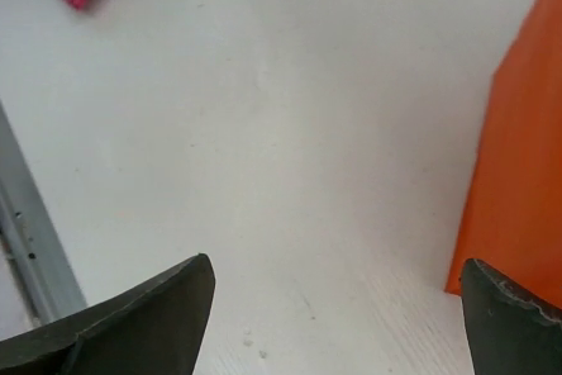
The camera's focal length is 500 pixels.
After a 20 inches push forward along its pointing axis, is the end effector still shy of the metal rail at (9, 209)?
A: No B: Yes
A
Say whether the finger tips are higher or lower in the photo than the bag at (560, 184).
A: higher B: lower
B
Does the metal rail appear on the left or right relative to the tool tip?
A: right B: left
B
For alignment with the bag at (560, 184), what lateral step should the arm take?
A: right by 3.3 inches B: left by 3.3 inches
A
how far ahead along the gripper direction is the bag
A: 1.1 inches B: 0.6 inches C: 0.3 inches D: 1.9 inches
D
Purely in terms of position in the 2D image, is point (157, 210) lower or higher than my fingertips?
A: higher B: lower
A
